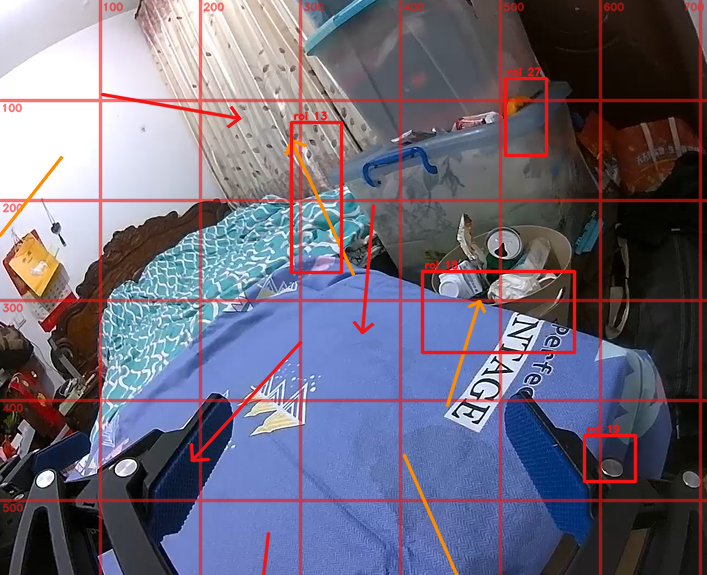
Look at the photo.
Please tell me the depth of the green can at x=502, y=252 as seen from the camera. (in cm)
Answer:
43.2
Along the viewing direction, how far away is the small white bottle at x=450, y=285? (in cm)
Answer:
40.2
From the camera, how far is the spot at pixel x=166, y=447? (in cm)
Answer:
7.3
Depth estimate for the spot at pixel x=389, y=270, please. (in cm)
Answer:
84.3
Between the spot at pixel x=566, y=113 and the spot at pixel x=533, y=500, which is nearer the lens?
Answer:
spot at pixel x=533, y=500
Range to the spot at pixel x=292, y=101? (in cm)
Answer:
147.2
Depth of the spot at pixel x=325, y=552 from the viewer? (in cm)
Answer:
18.9
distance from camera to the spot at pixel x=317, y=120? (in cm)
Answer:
146.1
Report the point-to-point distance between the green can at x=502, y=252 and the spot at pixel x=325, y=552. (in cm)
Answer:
41.4
